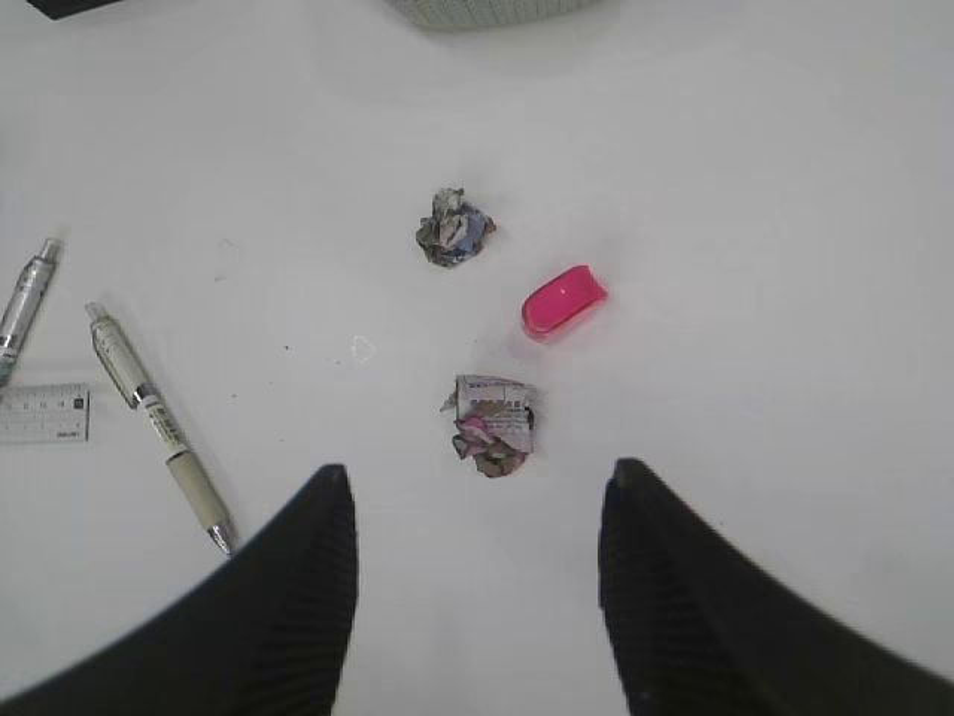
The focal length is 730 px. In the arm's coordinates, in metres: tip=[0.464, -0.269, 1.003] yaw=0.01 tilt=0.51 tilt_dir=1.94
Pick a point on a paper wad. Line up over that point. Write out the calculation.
Paper wad: pixel (492, 422)
Where the gripper would land: (555, 405)
Offset right in the image ≈ -0.025 m
Offset up in the image ≈ -0.006 m
Image right, in the arm's axes = (cos(yaw), sin(yaw)) = (cos(0.01), sin(0.01)) = (1.000, 0.010)
Image up, in the arm's axes = (-sin(yaw), cos(yaw)) = (-0.010, 1.000)
Move = offset right × image right + offset up × image up = -0.025 × (1.000, 0.010) + (-0.006) × (-0.010, 1.000) = (-0.025, -0.006) m
Target = tip + move = (0.464, -0.269) + (-0.025, -0.006) = (0.439, -0.275) m
Distance to move = √((-0.025)² + (-0.006)²) = 0.026 m
Already lined up (within 0.02 m)? 0.026 ≥ 0.02, so no
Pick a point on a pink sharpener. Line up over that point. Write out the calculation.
Pink sharpener: pixel (562, 299)
Where the gripper would land: (555, 405)
Offset right in the image ≈ 0.005 m
Offset up in the image ≈ 0.047 m
Image right, in the arm's axes = (cos(yaw), sin(yaw)) = (cos(0.01), sin(0.01)) = (1.000, 0.010)
Image up, in the arm's axes = (-sin(yaw), cos(yaw)) = (-0.010, 1.000)
Move = offset right × image right + offset up × image up = 0.005 × (1.000, 0.010) + 0.047 × (-0.010, 1.000) = (0.005, 0.047) m
Target = tip + move = (0.464, -0.269) + (0.005, 0.047) = (0.469, -0.222) m
Distance to move = √(0.005² + 0.047²) = 0.047 m
Already lined up (within 0.02 m)? 0.047 ≥ 0.02, so no
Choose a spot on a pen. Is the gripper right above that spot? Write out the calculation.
Pen: pixel (157, 425)
Where the gripper would land: (555, 405)
Offset right in the image ≈ -0.195 m
Offset up in the image ≈ -0.010 m
Image right, in the arm's axes = (cos(yaw), sin(yaw)) = (cos(0.01), sin(0.01)) = (1.000, 0.010)
Image up, in the arm's axes = (-sin(yaw), cos(yaw)) = (-0.010, 1.000)
Move = offset right × image right + offset up × image up = -0.195 × (1.000, 0.010) + (-0.010) × (-0.010, 1.000) = (-0.195, -0.012) m
Target = tip + move = (0.464, -0.269) + (-0.195, -0.012) = (0.269, -0.281) m
Distance to move = √((-0.195)² + (-0.012)²) = 0.195 m
Lined up (within 0.02 m)? 0.195 ≥ 0.02, so no
